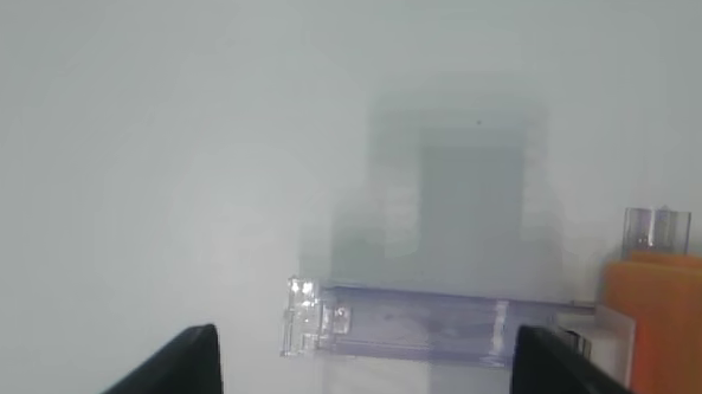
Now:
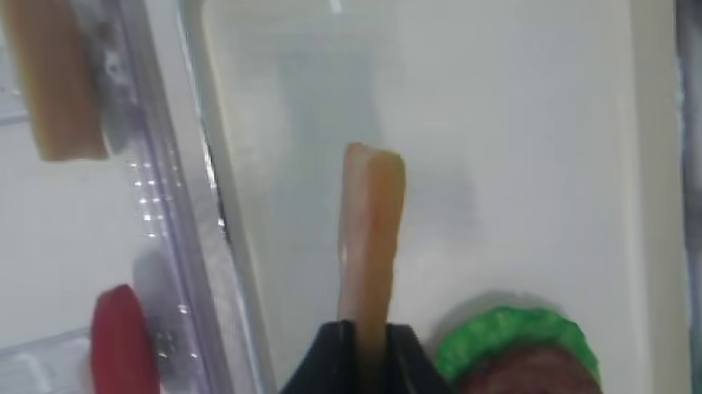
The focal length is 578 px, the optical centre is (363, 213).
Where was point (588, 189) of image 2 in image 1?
out of view
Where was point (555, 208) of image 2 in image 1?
out of view
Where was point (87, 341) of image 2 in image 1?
out of view
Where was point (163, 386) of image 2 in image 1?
out of view
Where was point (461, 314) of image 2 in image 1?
out of view
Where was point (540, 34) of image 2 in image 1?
out of view
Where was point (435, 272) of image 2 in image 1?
out of view
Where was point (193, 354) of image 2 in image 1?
out of view
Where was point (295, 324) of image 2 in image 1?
out of view
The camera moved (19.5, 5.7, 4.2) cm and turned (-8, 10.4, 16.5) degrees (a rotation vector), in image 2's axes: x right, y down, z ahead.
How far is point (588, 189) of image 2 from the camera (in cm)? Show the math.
Same point in image 1: out of view, so can't triangulate
Depth by eye ≈ 33.8 cm
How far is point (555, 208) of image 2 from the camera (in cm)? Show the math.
Same point in image 1: out of view, so can't triangulate
Depth by eye ≈ 33.5 cm
